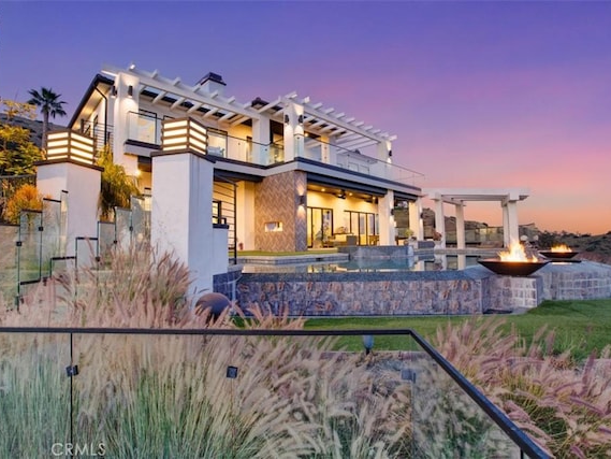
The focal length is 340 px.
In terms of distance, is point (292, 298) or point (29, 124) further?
point (29, 124)

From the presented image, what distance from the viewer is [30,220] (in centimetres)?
404

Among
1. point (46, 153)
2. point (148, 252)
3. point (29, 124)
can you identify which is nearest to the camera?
point (148, 252)

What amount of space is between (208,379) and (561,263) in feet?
29.9

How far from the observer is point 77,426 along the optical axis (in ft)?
5.73

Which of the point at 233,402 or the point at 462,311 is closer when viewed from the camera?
the point at 233,402

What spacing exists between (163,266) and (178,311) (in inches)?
24.6

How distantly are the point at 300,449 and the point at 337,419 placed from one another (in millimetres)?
247

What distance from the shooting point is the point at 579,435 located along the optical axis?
1700mm

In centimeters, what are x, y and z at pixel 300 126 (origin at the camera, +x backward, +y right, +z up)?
(-1582, -26, 478)

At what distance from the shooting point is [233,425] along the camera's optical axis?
1.68 metres

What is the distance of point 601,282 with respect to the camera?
732 cm

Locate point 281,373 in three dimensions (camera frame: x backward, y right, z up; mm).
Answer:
(-1903, -134, -804)

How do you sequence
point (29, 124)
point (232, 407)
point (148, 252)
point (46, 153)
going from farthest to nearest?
point (29, 124) > point (46, 153) > point (148, 252) > point (232, 407)

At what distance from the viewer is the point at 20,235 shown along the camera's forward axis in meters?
3.89

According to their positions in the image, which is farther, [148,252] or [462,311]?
[462,311]

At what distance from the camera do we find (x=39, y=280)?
3921 mm

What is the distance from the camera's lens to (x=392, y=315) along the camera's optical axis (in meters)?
6.17

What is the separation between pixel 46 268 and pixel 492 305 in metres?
7.27

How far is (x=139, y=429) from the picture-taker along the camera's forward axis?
5.45ft

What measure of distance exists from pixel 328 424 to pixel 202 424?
63cm

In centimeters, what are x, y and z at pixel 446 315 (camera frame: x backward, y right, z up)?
(-608, 247, -151)

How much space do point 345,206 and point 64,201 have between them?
57.6ft
